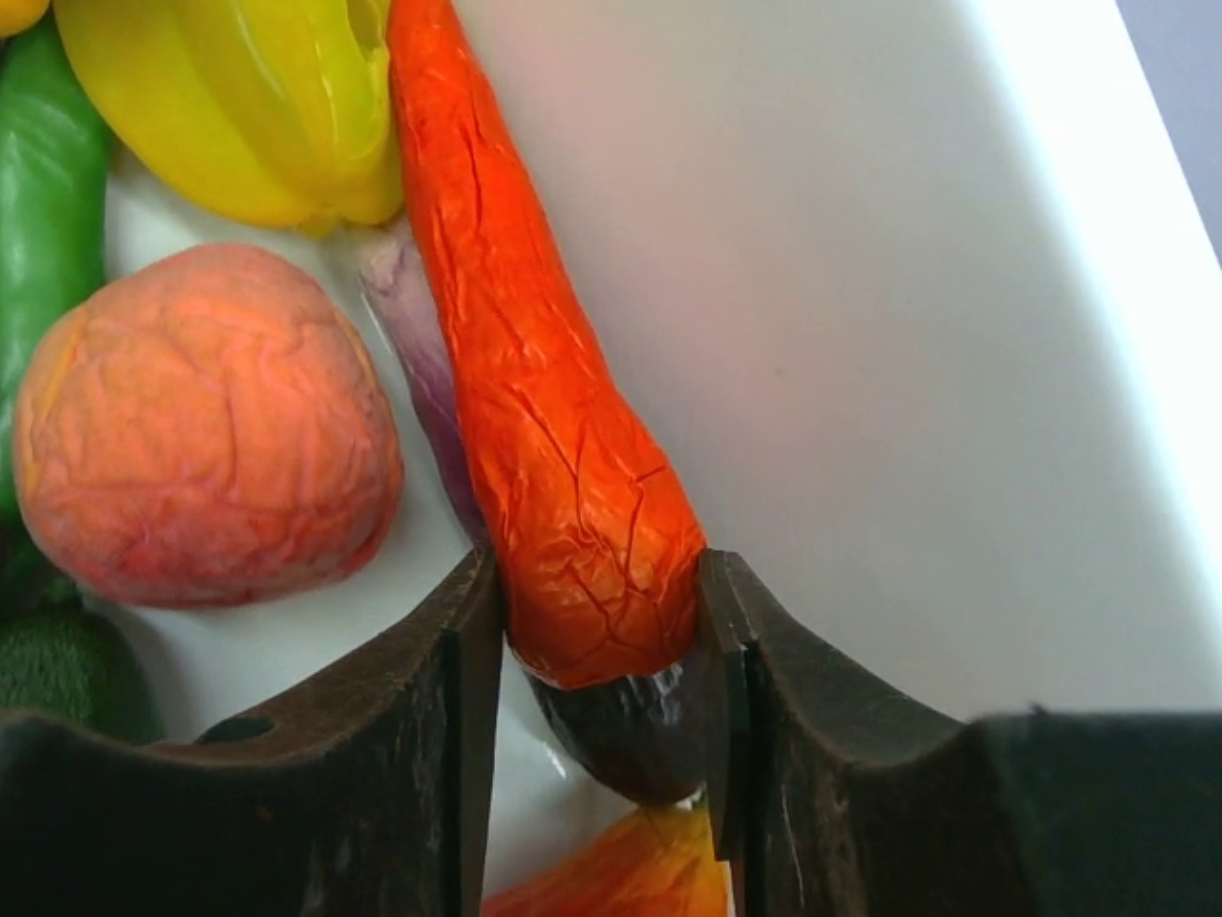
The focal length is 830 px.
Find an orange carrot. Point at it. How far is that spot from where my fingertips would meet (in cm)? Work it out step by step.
Where the fingertips would meet: pixel (605, 566), depth ≈ 14.9 cm
Orange carrot: pixel (594, 530), depth ≈ 13.2 cm
Forward = object depth - fingertip depth = 13.2 - 14.9 = -1.7 cm
Right of the fingertips ≈ -0.1 cm
Down from the fingertips ≈ -0.8 cm
Straight-line distance = √(forward² + right² + down²) = √((-1.7)² + (-0.1)² + (-0.8)²) = 1.9 cm
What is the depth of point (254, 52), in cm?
14.4
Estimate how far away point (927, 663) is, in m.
0.138
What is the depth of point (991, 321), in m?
0.100
